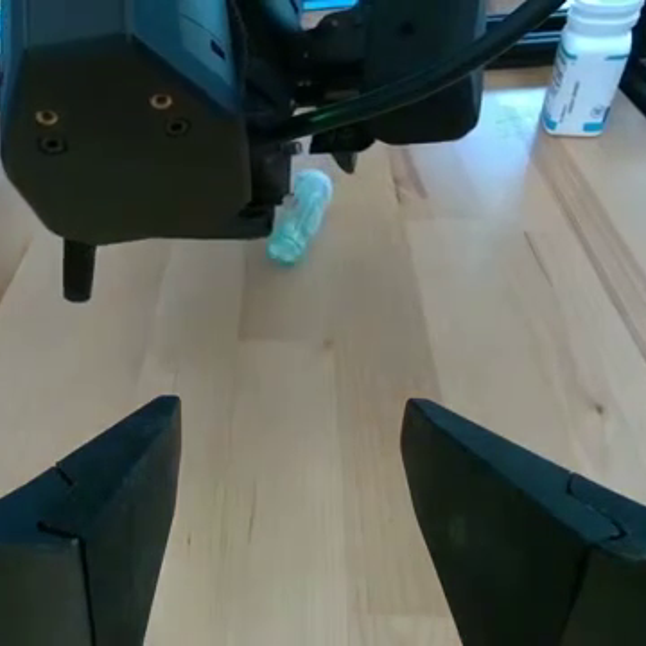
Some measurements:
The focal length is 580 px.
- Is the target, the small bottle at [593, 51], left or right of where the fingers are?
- Right.
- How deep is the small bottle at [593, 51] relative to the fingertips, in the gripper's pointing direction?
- 303 mm.
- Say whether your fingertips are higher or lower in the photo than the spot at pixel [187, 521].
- Higher.
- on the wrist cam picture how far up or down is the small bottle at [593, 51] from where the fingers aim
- Up by 96 mm.
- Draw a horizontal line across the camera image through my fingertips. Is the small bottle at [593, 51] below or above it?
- Above.
